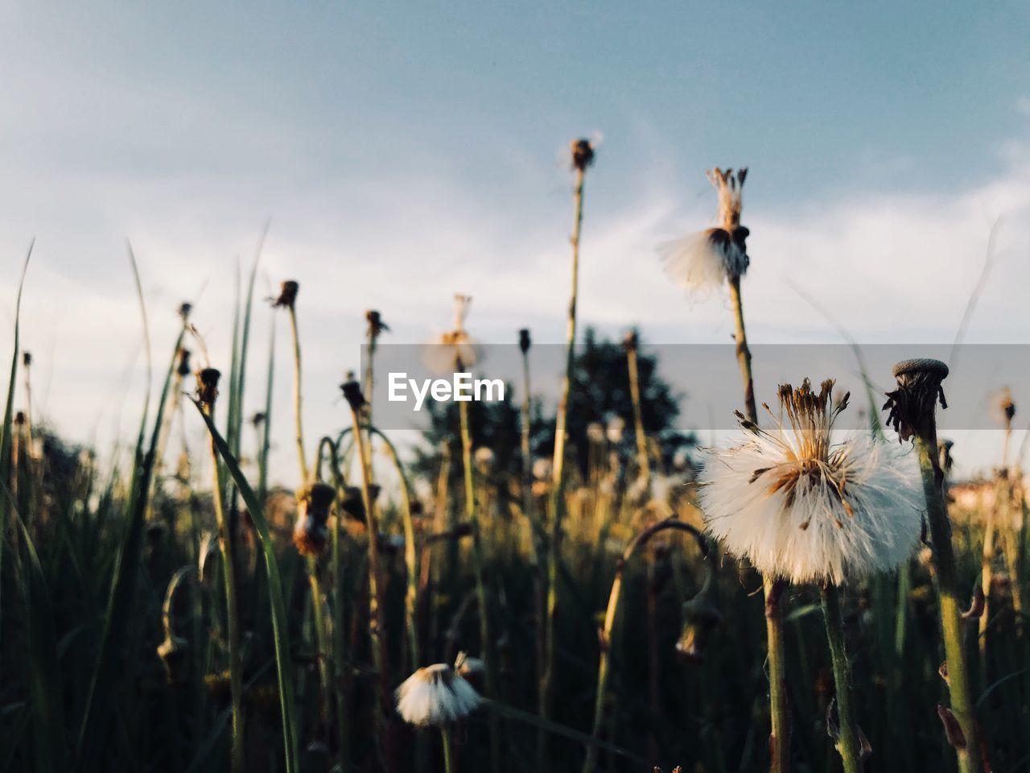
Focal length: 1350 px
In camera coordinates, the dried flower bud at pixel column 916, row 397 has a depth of 0.242 meters.
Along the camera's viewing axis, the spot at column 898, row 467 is 0.263 meters out.
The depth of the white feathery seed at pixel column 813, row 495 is 0.259 meters.
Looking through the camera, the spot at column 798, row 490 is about 0.261 meters away.
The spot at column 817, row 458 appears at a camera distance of 0.262 meters.
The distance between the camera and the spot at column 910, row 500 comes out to 0.258 meters.
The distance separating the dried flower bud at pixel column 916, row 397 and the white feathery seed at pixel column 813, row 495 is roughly 0.029 meters.
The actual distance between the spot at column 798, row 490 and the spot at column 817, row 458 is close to 0.007 meters.
